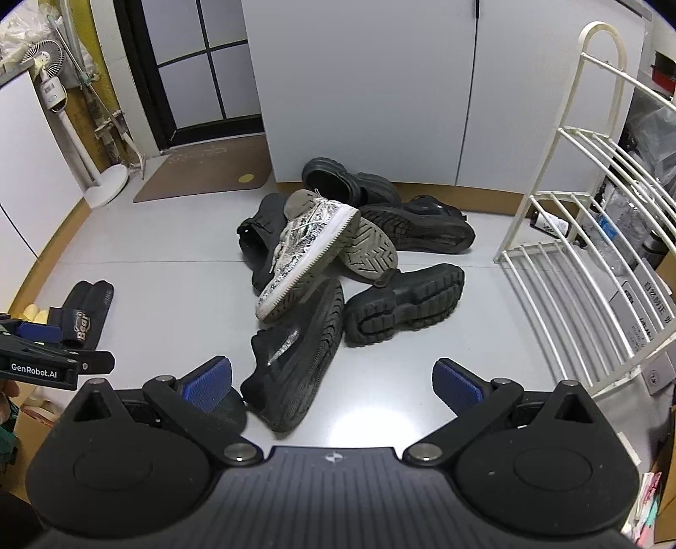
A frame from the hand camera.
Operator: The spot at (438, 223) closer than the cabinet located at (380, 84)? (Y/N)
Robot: N
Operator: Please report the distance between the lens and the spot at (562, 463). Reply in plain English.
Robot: About 45 mm.
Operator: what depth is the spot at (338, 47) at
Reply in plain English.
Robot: 516 mm.
